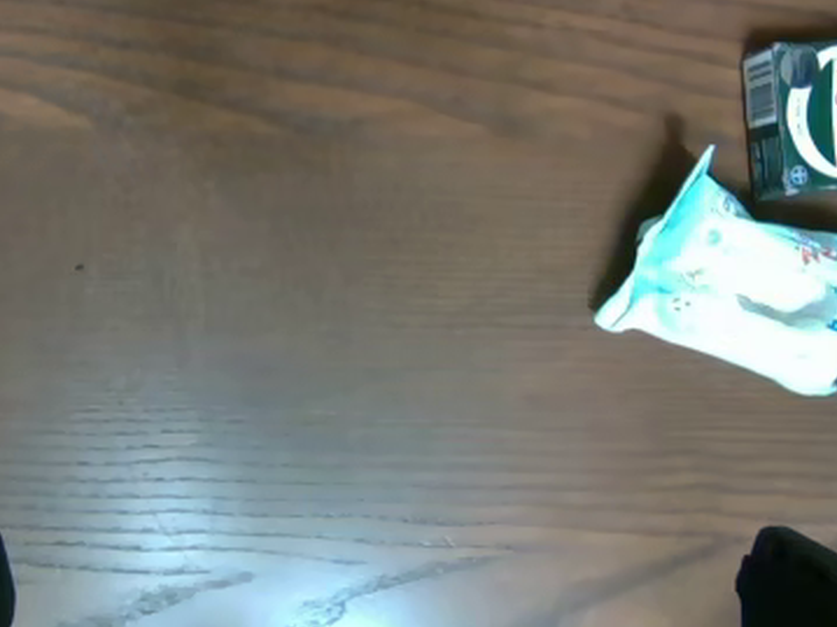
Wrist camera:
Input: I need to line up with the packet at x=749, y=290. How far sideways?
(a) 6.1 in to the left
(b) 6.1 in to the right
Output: (b)
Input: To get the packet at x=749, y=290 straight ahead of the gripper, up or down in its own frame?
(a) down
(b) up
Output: (a)
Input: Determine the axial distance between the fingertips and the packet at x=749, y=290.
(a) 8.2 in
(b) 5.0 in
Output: (a)
